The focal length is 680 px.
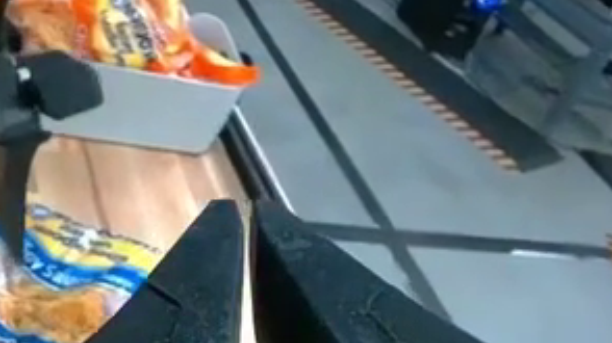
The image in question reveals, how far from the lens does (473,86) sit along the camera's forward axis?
3.378 meters

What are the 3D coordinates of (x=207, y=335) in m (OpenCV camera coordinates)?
(-0.010, 0.016, 0.065)

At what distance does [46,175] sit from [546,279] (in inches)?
81.53

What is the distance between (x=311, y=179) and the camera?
7.221 feet

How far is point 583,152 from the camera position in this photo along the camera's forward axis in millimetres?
3271

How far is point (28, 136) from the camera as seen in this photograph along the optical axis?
343mm

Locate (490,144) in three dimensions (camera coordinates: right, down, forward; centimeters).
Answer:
(73.7, -11.9, 294.2)

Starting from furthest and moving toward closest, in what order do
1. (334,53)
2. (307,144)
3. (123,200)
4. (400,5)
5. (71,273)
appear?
(400,5), (334,53), (307,144), (123,200), (71,273)

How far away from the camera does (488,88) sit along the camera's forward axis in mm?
3450

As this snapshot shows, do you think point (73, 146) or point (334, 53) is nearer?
point (73, 146)

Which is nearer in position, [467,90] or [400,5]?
[467,90]

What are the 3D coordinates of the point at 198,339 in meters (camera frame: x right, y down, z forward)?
(-0.010, 0.016, 0.064)

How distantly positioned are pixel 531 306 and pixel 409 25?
1.915 m

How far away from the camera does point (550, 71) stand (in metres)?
3.660

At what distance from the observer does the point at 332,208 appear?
2126mm

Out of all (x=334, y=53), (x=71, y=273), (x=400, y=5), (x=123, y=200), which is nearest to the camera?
(x=71, y=273)

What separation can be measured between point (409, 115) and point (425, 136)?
5.02 inches

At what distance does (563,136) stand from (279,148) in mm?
1649

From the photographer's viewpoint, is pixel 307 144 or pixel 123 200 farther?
pixel 307 144

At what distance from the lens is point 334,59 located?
118.71 inches

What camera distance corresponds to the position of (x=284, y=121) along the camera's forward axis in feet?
7.926

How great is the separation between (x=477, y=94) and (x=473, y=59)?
1.418 feet

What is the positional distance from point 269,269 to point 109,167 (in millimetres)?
485
